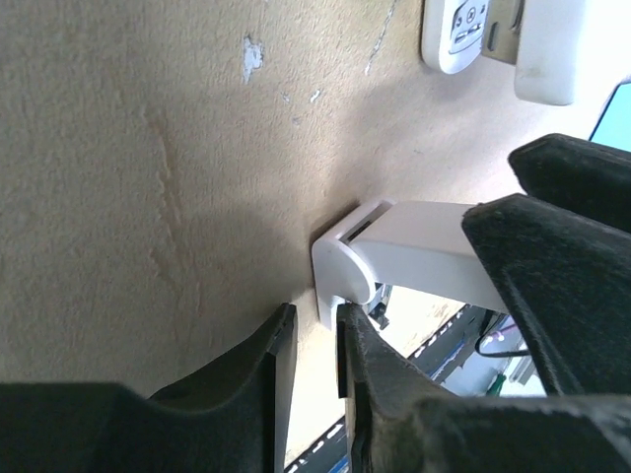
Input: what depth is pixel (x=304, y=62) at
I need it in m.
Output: 0.100 m
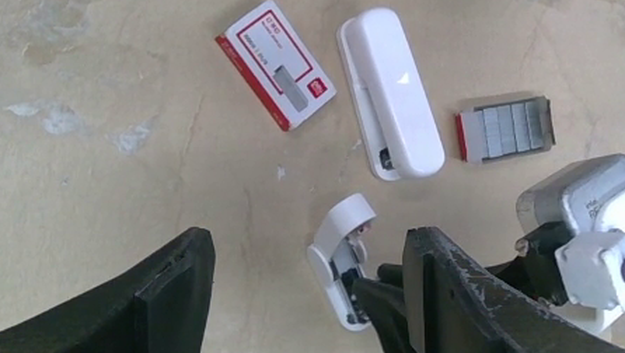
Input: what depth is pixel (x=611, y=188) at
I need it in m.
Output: 0.193 m
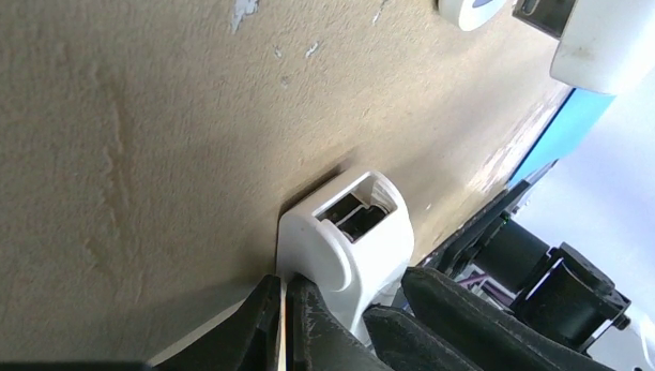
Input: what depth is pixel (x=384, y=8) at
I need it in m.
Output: 0.103 m
